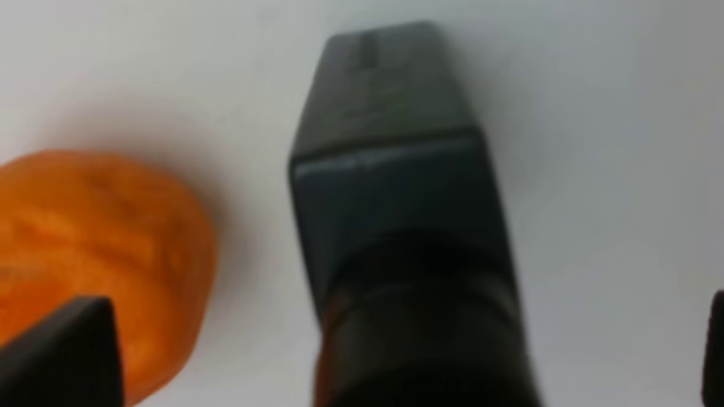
the orange at 96,224 z distance from camera ... 17.9cm
left/right shift for the orange at 96,224 ... Left 7.6cm
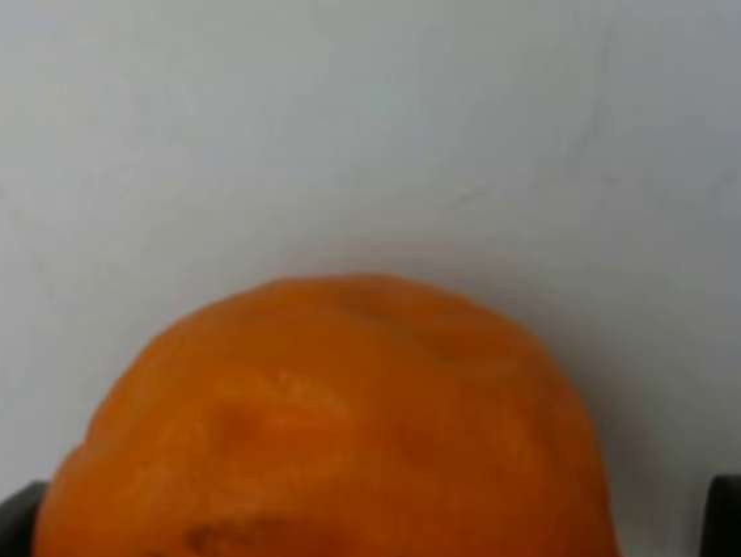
the orange at 331,452 z distance from camera ... 7.8cm
left/right shift for the orange at 331,452 ... Left 0.9cm
